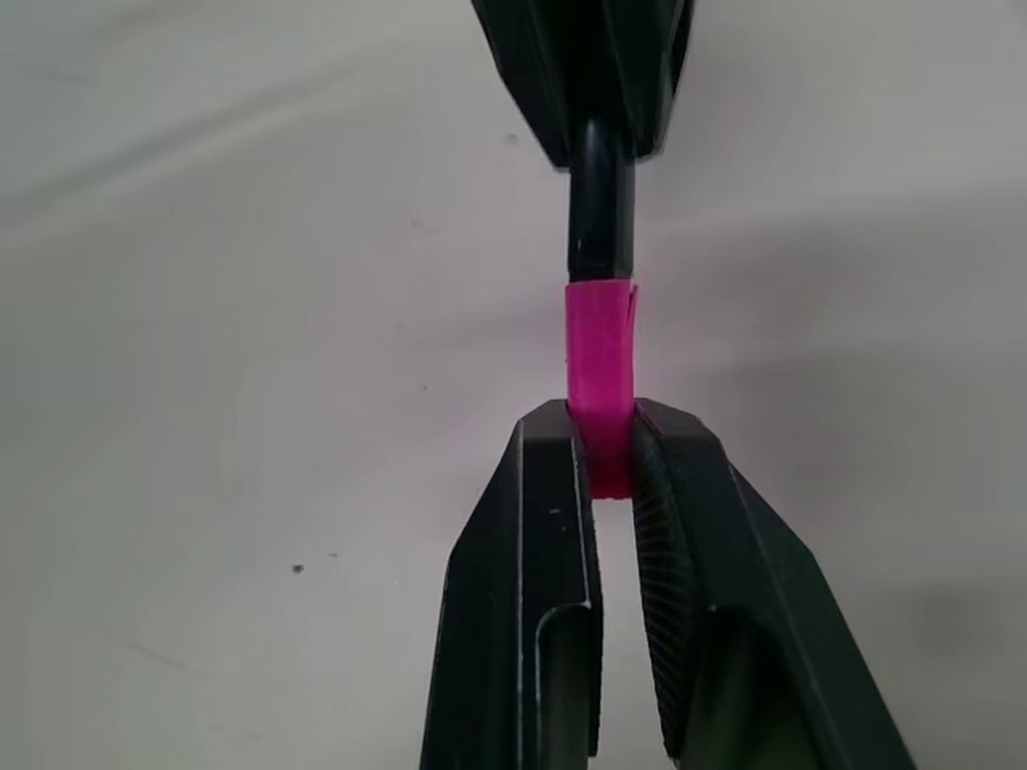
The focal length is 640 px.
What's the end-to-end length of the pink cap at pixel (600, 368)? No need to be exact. 32 millimetres
